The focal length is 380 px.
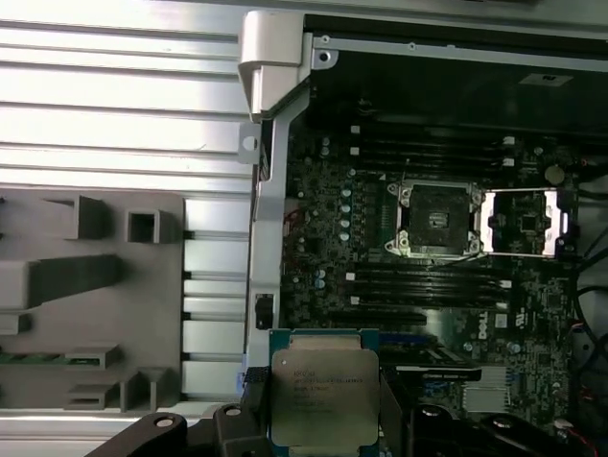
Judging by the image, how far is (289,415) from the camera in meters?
0.15

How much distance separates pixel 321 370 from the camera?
0.489 feet

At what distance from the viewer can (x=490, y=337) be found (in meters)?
0.37

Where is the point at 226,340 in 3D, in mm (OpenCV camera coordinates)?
(-76, 110, 374)

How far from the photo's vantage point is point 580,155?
0.39 meters

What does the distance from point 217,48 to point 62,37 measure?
15.3 cm

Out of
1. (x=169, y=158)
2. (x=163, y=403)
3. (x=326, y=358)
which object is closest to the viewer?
(x=326, y=358)

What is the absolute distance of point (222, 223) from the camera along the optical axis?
1.238 ft

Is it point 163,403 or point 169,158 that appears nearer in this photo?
point 163,403

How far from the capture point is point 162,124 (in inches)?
14.83

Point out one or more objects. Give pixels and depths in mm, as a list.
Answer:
- cpu (324, 399): 149 mm

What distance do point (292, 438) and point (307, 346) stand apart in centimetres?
3.6

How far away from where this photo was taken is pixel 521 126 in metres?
0.36

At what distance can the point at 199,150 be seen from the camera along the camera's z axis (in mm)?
378

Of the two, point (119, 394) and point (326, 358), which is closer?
point (326, 358)

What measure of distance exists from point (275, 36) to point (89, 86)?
0.26 m

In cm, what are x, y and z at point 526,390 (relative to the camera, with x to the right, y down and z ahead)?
(21.9, 15.9, 36.9)

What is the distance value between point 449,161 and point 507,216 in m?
0.08
